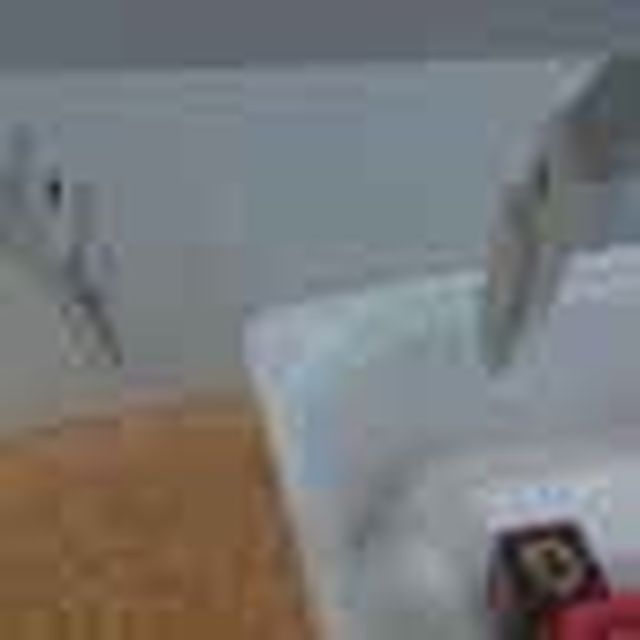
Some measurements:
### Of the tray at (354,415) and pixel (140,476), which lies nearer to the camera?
The tray at (354,415)

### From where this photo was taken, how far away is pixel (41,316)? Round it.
Roughly 39 centimeters

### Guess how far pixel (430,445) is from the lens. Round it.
Roughly 39 centimeters

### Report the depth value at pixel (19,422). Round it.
Roughly 41 centimeters

